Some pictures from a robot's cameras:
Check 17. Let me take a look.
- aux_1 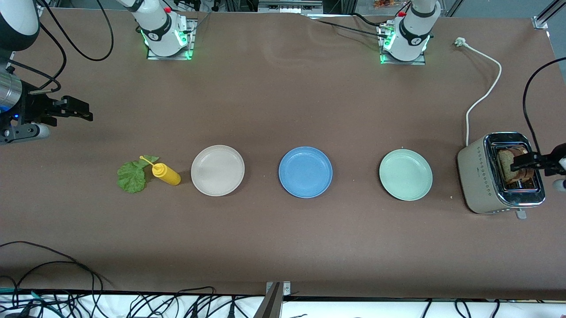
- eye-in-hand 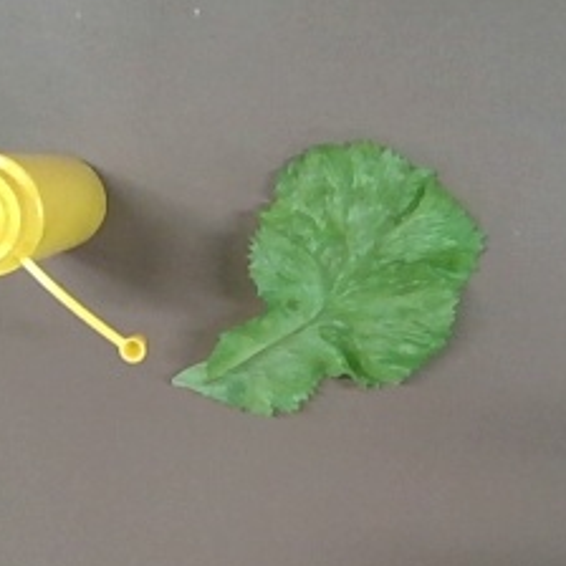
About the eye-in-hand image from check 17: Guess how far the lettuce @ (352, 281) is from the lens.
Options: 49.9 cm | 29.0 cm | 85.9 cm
49.9 cm
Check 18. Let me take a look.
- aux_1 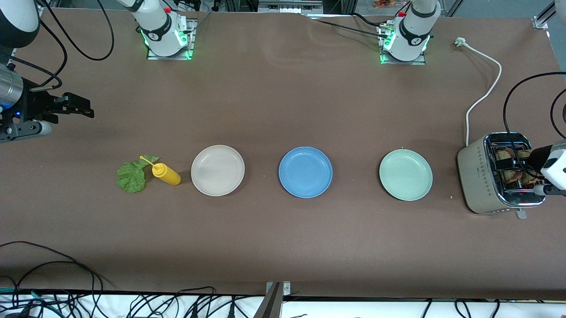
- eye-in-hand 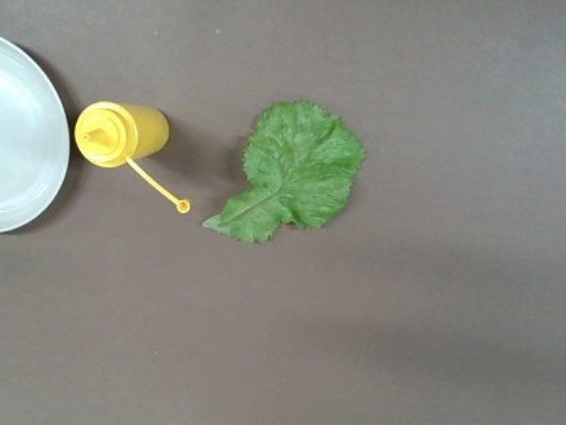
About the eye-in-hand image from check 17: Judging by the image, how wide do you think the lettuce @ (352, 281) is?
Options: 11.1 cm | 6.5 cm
11.1 cm
